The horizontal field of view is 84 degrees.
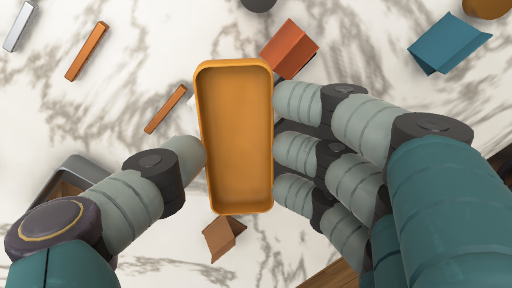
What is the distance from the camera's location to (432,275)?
0.06 meters

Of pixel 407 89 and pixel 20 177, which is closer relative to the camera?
pixel 407 89

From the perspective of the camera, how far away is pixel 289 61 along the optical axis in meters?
0.29

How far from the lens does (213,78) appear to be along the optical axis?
0.19m

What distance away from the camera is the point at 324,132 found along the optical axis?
0.16 metres

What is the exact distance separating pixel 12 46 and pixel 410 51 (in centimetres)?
43.1

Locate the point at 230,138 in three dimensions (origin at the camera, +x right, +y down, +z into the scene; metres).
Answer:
(-0.019, -0.004, 0.211)

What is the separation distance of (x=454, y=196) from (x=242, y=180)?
0.556 feet

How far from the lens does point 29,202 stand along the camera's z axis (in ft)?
1.33

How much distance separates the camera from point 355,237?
161 millimetres

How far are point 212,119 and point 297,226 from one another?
0.31m

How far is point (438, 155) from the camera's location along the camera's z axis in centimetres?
9.1

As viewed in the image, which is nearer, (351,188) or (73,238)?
(73,238)

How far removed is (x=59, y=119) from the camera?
13.60 inches

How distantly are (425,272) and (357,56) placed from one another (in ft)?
0.99

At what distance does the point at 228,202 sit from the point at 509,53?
14.59 inches

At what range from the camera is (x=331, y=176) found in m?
0.16

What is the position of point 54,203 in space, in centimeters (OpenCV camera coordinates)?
(-8.9, 2.6, 12.4)

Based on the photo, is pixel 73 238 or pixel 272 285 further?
pixel 272 285

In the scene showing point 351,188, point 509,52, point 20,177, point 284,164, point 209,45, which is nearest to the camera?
point 351,188

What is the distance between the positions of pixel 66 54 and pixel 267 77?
252 mm

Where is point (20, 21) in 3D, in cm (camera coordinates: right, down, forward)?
(-23.5, -12.2, 28.2)

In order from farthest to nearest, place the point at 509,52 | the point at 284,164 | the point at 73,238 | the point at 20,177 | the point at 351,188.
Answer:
the point at 20,177, the point at 509,52, the point at 284,164, the point at 351,188, the point at 73,238
